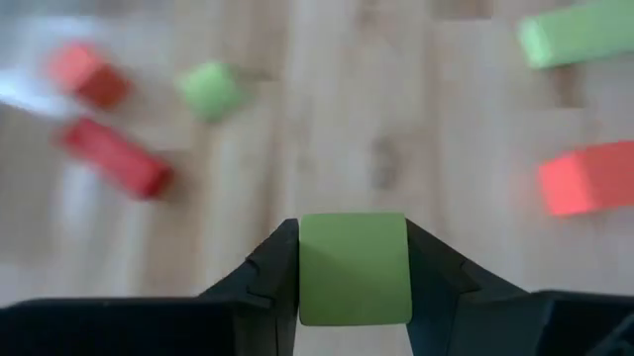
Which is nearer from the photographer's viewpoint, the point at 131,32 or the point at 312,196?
the point at 312,196

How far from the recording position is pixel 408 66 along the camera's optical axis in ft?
0.67

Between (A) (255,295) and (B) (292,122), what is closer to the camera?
(A) (255,295)

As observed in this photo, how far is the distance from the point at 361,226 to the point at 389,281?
0.02 metres

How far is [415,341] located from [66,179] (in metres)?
0.24

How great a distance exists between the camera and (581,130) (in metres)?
0.18

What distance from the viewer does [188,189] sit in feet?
0.67

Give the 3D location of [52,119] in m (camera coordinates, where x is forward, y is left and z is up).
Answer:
(0.229, 0.192, 0.045)

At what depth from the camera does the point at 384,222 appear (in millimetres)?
88

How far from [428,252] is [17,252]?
25.7 centimetres

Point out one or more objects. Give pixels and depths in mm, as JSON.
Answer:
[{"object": "orange-red bar", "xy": [588, 179], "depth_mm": 147}, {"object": "deep red bar", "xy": [114, 159], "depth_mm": 202}, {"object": "longer yellow-green bar", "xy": [580, 32], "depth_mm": 181}]

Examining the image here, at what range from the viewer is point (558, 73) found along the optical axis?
191mm

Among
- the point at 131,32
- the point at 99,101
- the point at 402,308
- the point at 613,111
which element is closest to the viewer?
the point at 402,308

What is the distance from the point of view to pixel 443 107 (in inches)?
7.67

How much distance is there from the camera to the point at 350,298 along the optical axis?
8.1 centimetres

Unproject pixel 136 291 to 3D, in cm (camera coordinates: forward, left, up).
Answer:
(19.0, 10.9, -6.6)

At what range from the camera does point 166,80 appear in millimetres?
224

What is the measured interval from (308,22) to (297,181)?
0.11m
